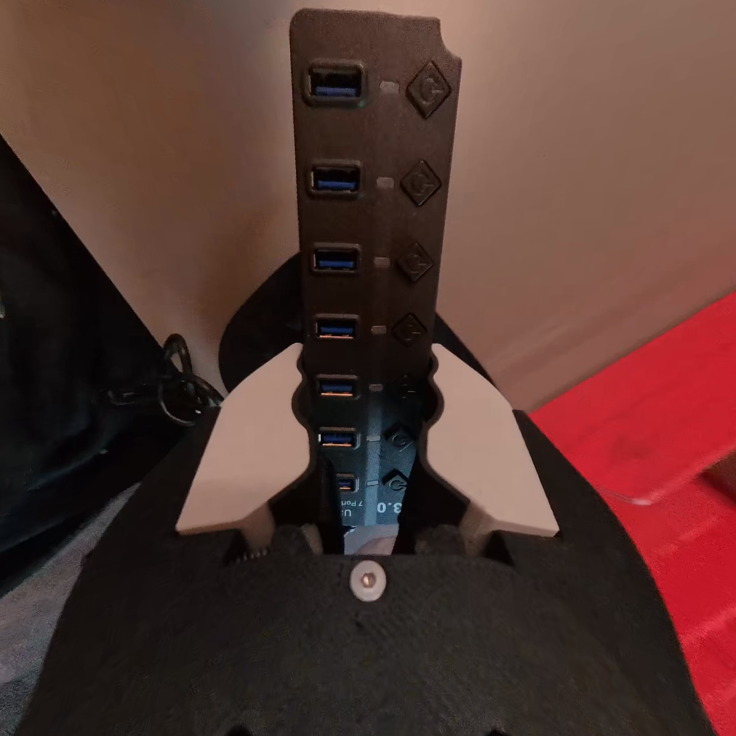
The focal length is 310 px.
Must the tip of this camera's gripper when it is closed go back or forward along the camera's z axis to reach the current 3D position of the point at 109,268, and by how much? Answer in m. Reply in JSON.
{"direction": "forward", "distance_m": 0.028}

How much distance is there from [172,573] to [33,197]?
0.262 m

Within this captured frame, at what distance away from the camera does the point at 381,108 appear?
0.280 feet

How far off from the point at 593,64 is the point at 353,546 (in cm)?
34.6

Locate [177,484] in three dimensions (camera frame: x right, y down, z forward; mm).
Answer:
(-43, 26, 69)

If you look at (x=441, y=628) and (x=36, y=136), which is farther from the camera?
(x=36, y=136)

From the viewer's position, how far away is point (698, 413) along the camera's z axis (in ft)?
0.466

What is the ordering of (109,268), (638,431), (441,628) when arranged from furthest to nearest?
(109,268) → (638,431) → (441,628)

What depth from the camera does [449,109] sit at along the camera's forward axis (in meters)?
0.086

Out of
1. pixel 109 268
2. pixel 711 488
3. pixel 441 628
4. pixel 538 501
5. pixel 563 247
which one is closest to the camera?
pixel 441 628

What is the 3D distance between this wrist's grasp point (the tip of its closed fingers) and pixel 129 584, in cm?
11.0

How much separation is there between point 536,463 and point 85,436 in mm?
311

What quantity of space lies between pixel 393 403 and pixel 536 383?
0.153 m

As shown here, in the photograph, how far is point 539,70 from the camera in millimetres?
180

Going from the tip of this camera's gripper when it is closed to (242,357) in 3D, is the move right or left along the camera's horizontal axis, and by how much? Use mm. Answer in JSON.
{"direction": "left", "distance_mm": 72}

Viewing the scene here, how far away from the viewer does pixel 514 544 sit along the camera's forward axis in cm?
5.9

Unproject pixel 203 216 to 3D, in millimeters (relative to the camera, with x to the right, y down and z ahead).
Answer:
(-93, -85, 174)

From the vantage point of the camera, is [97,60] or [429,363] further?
[97,60]

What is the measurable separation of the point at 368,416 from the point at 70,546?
1.216m

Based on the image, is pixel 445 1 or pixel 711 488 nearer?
pixel 445 1

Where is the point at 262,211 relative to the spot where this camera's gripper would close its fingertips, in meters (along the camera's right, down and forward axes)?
(-0.060, -0.082, 0.032)

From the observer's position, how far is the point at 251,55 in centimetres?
16.1

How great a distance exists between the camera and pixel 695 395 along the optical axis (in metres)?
0.152

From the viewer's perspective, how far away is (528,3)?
0.564 ft

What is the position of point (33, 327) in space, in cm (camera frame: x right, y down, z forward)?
(-20.6, -2.5, 19.0)

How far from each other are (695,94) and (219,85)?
0.939 feet

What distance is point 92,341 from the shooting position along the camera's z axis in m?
0.219
